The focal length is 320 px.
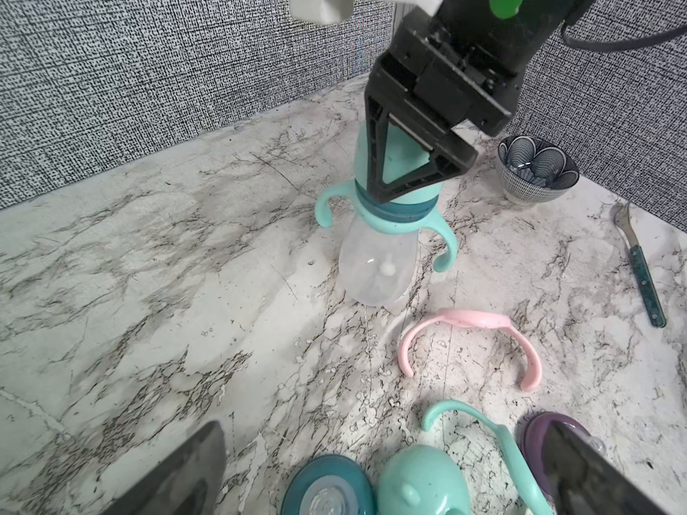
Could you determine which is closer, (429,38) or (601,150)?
(429,38)

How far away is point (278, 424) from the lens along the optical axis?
10.35 inches

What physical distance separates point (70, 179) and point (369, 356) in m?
0.42

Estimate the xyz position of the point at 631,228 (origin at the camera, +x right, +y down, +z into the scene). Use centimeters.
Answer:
(40.5, -3.8, 40.3)

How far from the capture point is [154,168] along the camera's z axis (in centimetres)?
42.8

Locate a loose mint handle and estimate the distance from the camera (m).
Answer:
[502, 438], 0.230 m

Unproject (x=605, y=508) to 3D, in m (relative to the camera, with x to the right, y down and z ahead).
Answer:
(0.059, 0.053, 0.066)

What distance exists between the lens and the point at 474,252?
1.237 feet

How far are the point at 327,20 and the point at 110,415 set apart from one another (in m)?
0.30

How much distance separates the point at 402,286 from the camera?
317 mm

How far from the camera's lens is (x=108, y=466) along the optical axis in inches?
9.66

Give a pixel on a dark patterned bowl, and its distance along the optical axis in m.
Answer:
(537, 168), 0.445 m

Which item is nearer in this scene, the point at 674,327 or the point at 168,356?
the point at 168,356

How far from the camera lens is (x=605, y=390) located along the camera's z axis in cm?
28.6

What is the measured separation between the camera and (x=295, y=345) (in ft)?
0.99

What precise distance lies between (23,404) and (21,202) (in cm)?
22.6

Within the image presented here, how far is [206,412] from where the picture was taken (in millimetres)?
267

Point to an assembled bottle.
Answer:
(374, 267)

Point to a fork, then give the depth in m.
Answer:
(644,271), 0.362 m

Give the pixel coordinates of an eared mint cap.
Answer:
[424,493]

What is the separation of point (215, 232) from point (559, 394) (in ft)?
1.28

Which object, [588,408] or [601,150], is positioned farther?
[601,150]

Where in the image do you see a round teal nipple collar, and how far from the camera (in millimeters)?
[327, 500], 214 millimeters
